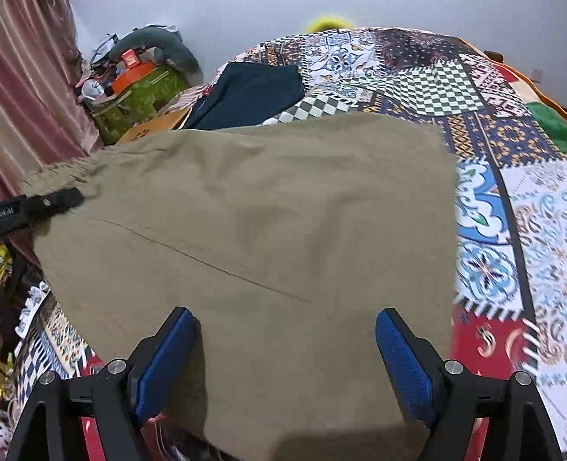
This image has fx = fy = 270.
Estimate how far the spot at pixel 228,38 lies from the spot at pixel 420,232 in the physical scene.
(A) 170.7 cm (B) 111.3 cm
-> A
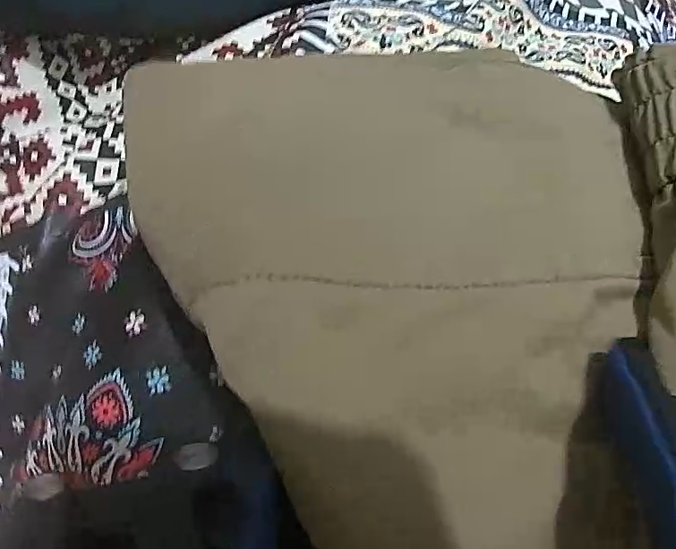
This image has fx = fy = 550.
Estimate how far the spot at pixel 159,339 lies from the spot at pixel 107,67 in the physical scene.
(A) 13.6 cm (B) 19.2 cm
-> B
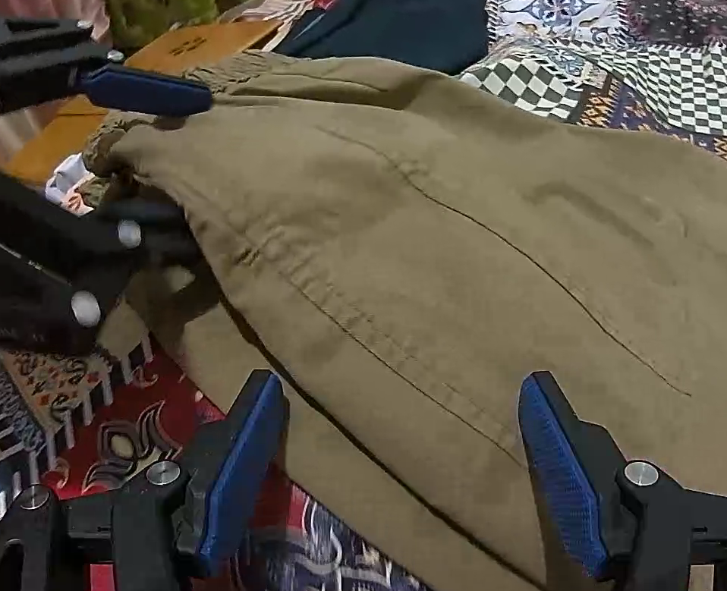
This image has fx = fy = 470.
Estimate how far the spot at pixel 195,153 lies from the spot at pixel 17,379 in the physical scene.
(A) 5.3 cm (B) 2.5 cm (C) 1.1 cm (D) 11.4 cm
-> D
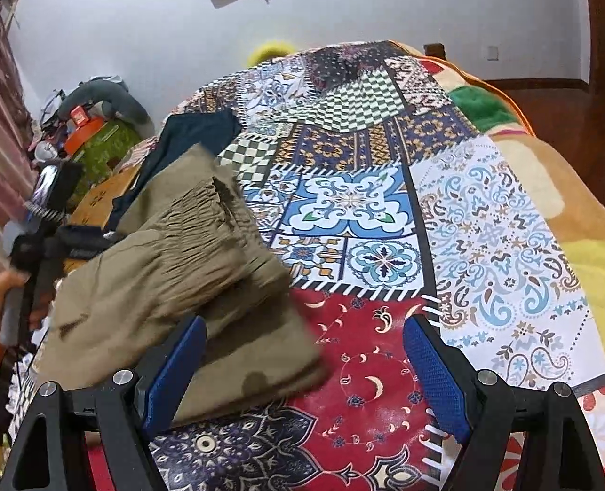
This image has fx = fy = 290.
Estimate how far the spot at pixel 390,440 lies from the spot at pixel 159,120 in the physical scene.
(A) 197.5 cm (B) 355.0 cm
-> A
